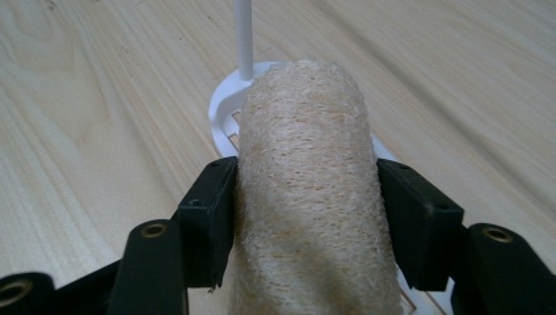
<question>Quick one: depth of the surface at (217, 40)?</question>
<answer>Around 0.188 meters.</answer>
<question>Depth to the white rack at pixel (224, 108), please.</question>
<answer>Around 0.153 meters.</answer>
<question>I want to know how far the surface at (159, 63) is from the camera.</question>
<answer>Around 0.177 meters.</answer>
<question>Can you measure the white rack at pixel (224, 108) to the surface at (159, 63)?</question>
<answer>Around 0.061 meters.</answer>
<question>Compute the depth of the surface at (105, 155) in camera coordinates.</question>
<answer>Around 0.147 meters.</answer>
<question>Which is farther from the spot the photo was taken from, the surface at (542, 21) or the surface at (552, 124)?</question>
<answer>The surface at (542, 21).</answer>
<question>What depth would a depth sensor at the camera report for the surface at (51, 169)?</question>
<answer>Around 0.142 meters.</answer>
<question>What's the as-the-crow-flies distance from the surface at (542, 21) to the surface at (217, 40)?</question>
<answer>Around 0.244 meters.</answer>
